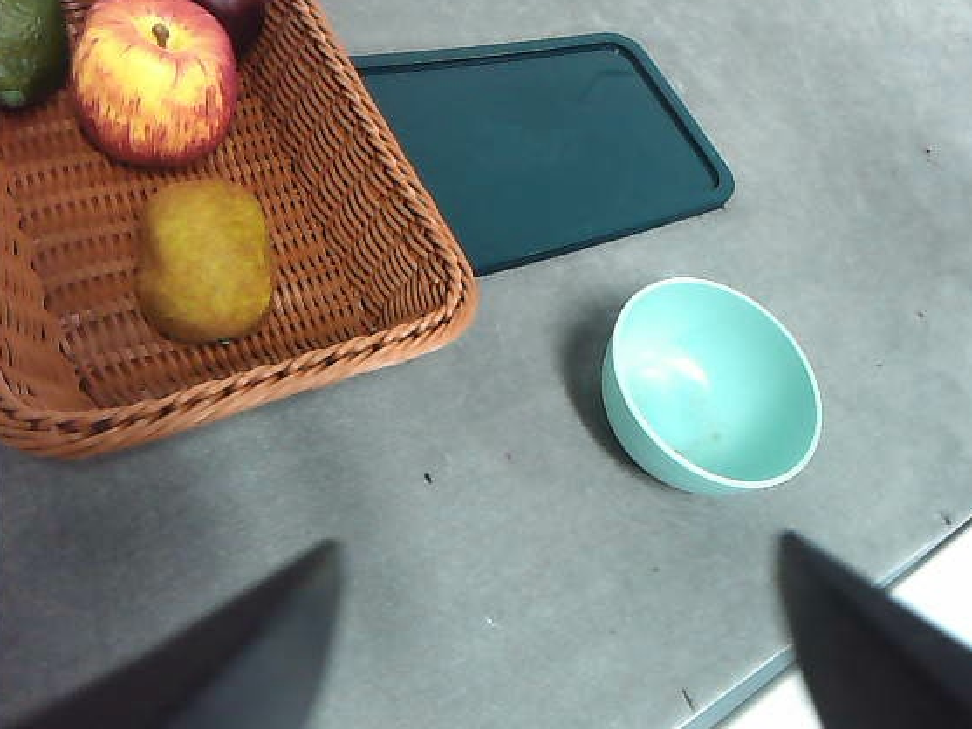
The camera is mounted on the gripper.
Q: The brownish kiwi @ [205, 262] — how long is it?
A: around 69 millimeters
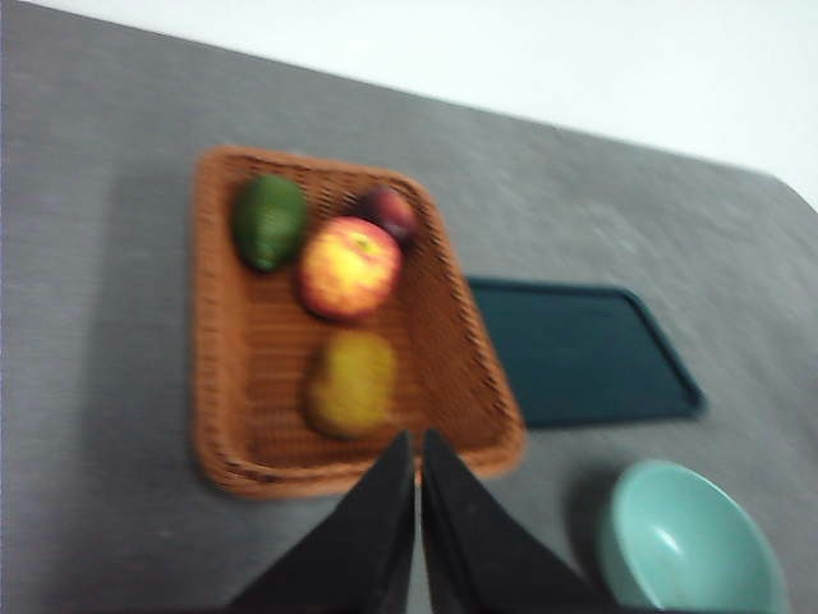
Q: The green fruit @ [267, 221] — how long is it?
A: around 76 millimeters
